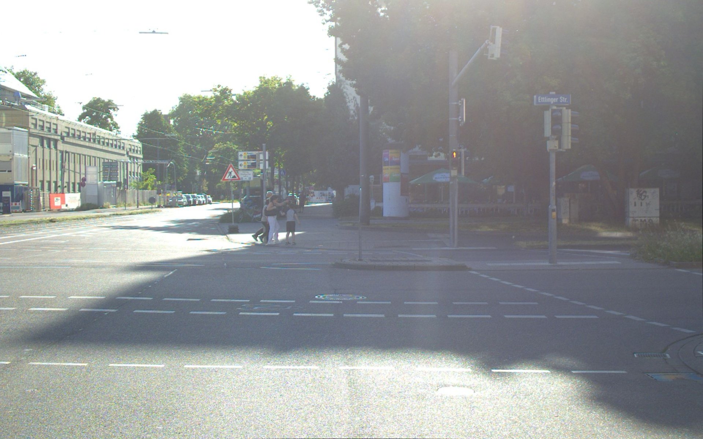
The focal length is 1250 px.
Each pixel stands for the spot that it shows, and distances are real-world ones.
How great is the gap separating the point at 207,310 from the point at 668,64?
28.4 m

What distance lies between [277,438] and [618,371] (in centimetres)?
464

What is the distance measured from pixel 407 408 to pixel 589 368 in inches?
117

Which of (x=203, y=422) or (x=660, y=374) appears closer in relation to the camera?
(x=203, y=422)

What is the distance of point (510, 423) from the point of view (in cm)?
883

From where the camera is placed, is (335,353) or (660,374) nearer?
(660,374)

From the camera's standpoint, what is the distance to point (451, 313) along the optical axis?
16935mm

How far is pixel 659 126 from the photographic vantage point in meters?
45.4

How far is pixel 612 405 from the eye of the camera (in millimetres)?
9683

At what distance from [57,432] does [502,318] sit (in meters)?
9.02

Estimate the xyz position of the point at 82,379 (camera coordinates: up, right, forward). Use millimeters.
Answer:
(-1380, -2261, 10622)

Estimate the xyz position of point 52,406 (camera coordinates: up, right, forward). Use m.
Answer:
(-1.42, -2.21, 9.35)

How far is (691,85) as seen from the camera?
138 ft

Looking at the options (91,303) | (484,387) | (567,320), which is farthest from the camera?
(91,303)

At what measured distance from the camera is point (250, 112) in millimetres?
76277

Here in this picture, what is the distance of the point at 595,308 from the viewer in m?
17.5

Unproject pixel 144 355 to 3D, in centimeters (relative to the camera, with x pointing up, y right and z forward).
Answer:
(-136, -200, 1229)

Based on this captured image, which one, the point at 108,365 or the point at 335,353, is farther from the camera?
the point at 335,353

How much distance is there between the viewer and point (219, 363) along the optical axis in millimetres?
11733

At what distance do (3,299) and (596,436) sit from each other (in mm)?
11636

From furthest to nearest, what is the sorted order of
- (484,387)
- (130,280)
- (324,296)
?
(130,280) → (324,296) → (484,387)

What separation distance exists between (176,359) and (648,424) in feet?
15.9

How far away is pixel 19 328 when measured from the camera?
14432 mm
